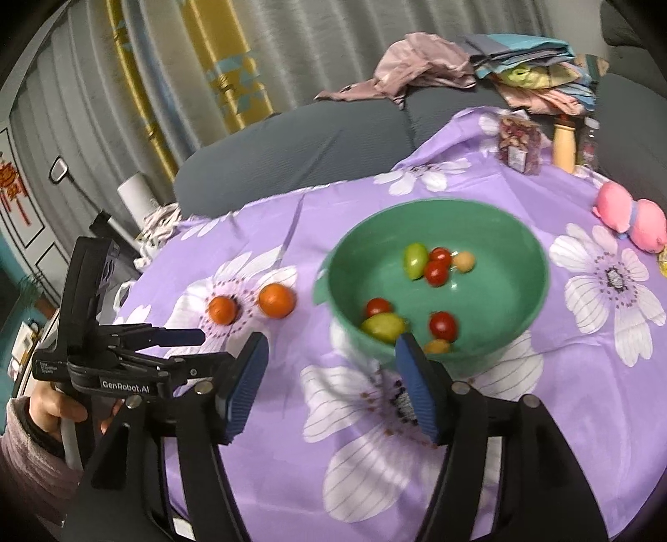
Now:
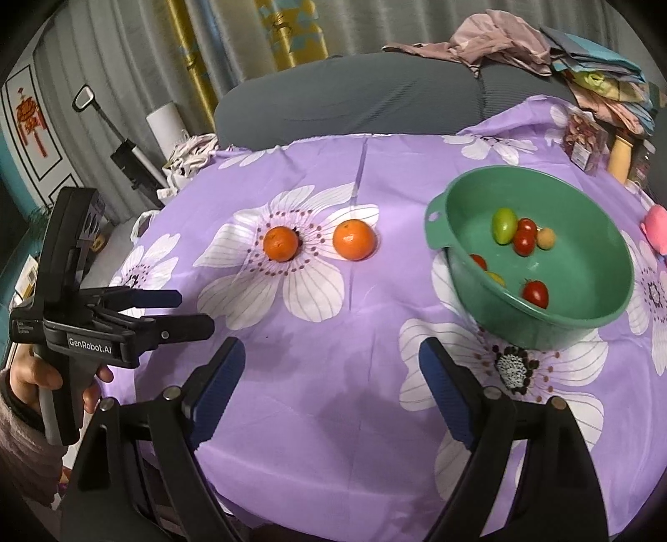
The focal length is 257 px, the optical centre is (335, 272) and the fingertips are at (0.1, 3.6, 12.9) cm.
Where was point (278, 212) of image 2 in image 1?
[219, 283]
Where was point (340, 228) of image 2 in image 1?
[262, 292]
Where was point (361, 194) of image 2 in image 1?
[287, 255]
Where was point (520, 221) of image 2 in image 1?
[432, 252]
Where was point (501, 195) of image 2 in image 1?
[410, 230]
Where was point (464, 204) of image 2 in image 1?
[366, 251]
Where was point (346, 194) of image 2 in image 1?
[272, 259]
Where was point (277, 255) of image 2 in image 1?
[220, 320]
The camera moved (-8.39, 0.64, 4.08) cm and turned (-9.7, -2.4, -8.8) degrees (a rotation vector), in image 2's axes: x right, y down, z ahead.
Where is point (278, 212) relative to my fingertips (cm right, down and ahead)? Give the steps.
Same point in image 1: (219, 283)
Lens distortion: too large to triangulate
Depth by eye ≈ 33.3 cm
Right of the camera ≈ -7.7 cm
Down from the camera ≈ -8.0 cm
Offset = (right, down, depth) - fingertips = (-7.7, -8.0, 33.3) - (0.1, 3.6, 12.9) = (-7.8, -11.6, 20.4) cm
Would closing now pinch that exact spot? no
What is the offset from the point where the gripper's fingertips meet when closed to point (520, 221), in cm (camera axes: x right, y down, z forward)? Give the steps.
Same point in image 1: (432, 252)
Lens distortion: too large to triangulate
Depth by eye ≈ 24.2 cm
Right of the camera ≈ 22.0 cm
Down from the camera ≈ -6.1 cm
Offset = (right, down, depth) - fingertips = (22.0, -6.1, 24.2) - (0.1, 3.6, 12.9) = (21.9, -9.7, 11.3) cm
Would closing now pinch that exact spot? no
